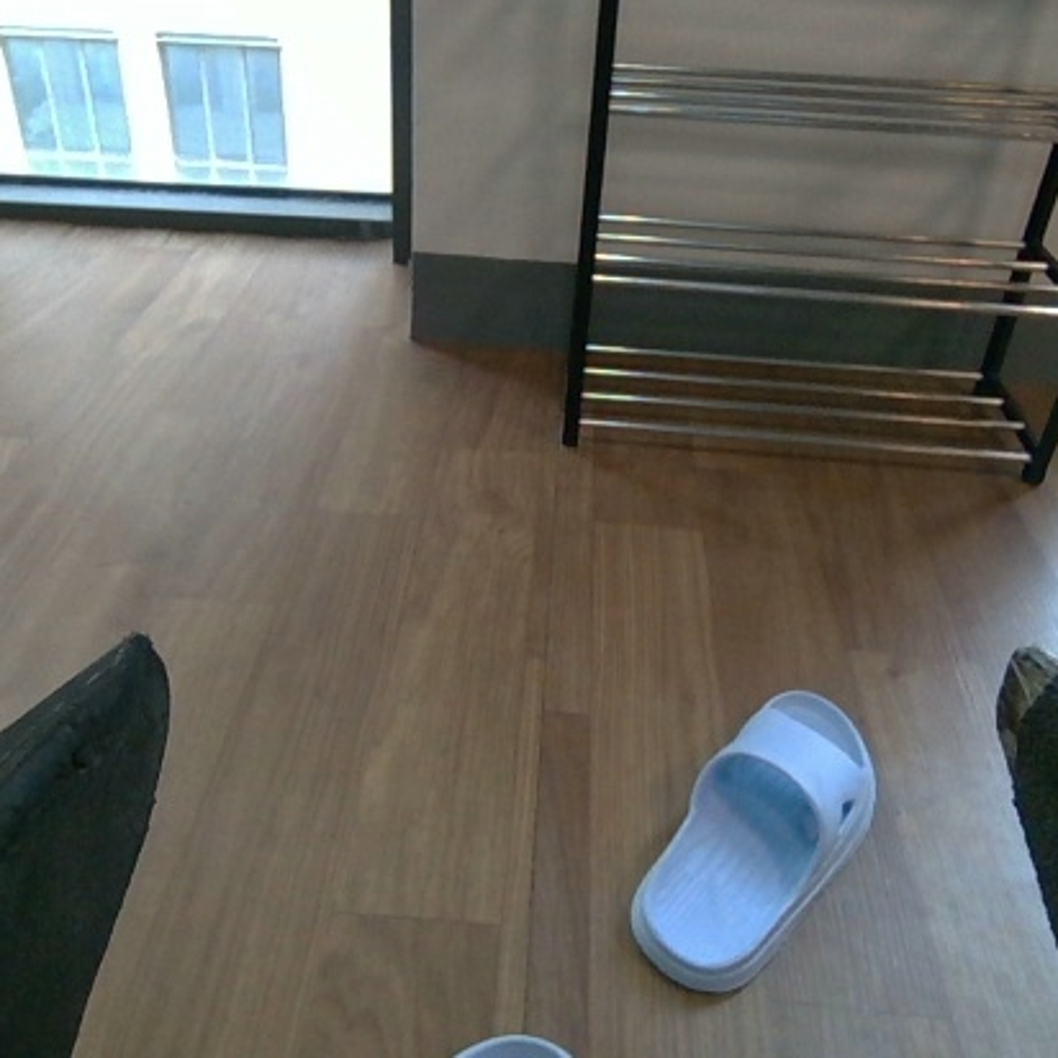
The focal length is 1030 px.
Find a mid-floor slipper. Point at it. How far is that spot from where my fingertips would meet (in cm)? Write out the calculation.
Where the fingertips would meet: pixel (570, 670), depth ≈ 10.2 cm
Mid-floor slipper: pixel (781, 802), depth ≈ 65.6 cm
Ahead = object depth - fingertip depth = 65.6 - 10.2 = 55.4 cm
Right of the fingertips ≈ 18.5 cm
Down from the fingertips ≈ 20.2 cm
Distance = sqrt(ahead^2 + right^2 + down^2) = sqrt(55.4^2 + 18.5^2 + 20.2^2) = 61.8 cm
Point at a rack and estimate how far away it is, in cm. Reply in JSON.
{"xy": [627, 391], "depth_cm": 119.0}
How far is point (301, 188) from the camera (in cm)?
170.3
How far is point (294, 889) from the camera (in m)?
0.653
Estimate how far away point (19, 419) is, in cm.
112.8
